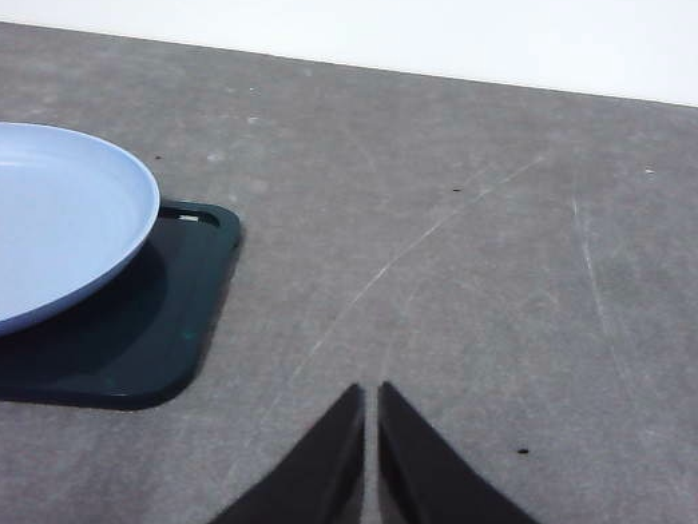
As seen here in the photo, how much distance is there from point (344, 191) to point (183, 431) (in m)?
0.238

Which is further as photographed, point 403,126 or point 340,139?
point 403,126

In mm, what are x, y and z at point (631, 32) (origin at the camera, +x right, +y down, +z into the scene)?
(320, -260, 674)

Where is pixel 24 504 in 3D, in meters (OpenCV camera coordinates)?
(-0.115, 0.086, 0.219)

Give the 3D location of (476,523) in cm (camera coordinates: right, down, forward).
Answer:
(1.5, 3.1, 7.2)

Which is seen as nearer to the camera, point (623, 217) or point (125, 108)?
point (623, 217)

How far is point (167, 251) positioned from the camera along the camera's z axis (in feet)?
1.157

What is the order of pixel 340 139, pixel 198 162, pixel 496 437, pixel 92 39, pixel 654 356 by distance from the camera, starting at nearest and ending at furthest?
1. pixel 496 437
2. pixel 654 356
3. pixel 198 162
4. pixel 340 139
5. pixel 92 39

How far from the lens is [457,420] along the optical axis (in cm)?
27.6

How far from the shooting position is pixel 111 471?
235 mm

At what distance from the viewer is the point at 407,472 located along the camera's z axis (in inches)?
3.34

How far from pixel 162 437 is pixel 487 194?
0.314 meters

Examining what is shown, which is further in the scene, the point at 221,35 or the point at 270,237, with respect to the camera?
the point at 221,35

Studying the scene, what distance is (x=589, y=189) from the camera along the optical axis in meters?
0.499

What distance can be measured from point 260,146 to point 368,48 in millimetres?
264

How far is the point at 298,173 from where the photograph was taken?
46.4 centimetres

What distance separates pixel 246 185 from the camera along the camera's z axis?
438mm

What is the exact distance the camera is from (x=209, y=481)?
236mm

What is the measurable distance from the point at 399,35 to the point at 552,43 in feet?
0.580

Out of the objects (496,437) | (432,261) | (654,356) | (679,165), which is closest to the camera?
(496,437)

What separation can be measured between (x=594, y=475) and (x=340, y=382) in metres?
0.119

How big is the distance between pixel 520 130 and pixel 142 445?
18.80 inches

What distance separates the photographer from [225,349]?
29.8 cm
